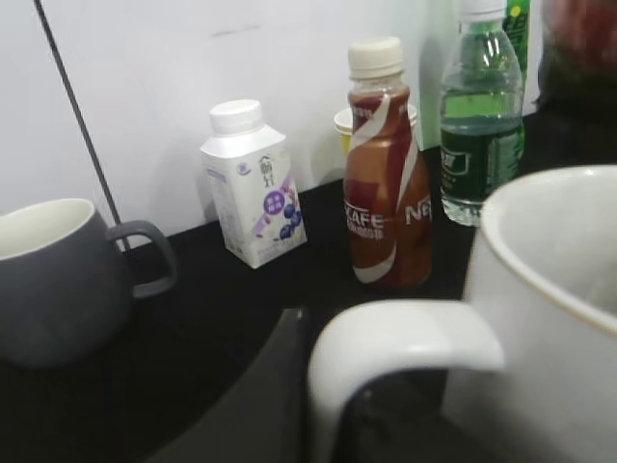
Prompt: Find the distance between the loop handle at pixel (387, 348) and pixel (317, 406).
Response: Roughly 1.5 centimeters.

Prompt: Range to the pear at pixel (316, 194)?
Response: The camera can't see the pear from here.

